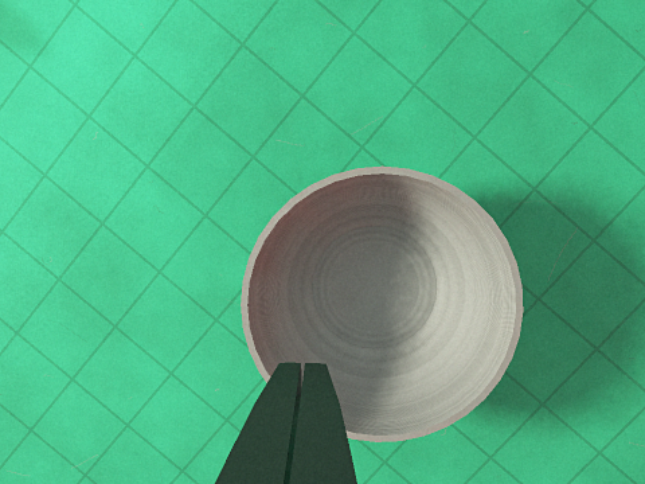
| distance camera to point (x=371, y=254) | 9.9 inches |
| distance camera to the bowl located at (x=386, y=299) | 10.0 inches |
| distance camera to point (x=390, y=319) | 10.0 inches |
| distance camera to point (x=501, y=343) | 8.3 inches |
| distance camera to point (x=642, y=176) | 9.6 inches |
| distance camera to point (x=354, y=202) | 9.2 inches |
